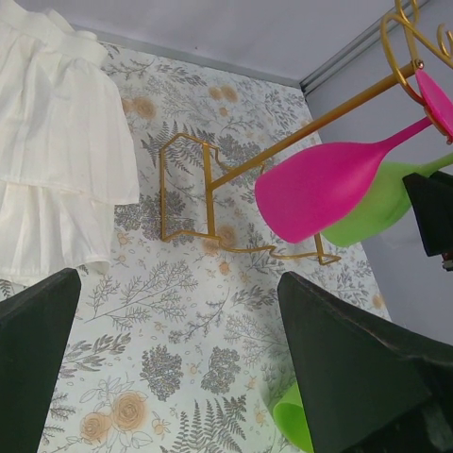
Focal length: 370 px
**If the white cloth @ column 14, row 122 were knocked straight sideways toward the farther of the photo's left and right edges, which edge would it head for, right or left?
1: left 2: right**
2: right

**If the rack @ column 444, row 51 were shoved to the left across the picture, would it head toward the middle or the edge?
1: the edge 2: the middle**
2: the middle

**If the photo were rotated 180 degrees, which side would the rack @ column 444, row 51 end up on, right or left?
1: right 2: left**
2: left

